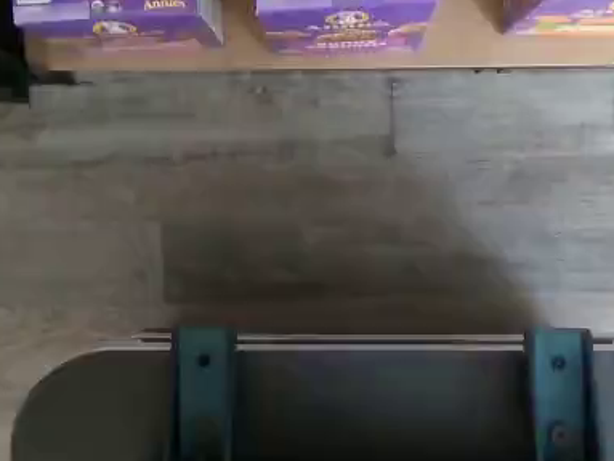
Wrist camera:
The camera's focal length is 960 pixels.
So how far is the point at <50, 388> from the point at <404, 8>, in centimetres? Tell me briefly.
Somewhere around 38.1 cm.
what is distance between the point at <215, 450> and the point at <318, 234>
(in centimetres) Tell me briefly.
They're about 39.3 cm apart.
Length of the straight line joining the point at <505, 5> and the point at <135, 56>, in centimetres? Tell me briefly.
~36.1 cm
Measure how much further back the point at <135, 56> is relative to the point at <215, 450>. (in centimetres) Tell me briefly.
29.5 cm more distance.
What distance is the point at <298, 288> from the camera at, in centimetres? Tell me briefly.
Its depth is about 101.3 cm.
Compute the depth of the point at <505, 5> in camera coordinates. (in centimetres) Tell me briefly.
Its depth is about 91.0 cm.
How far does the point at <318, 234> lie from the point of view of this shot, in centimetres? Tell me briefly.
Around 101.0 cm.
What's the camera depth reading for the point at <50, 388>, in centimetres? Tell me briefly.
The point at <50, 388> sits about 67.7 cm away.
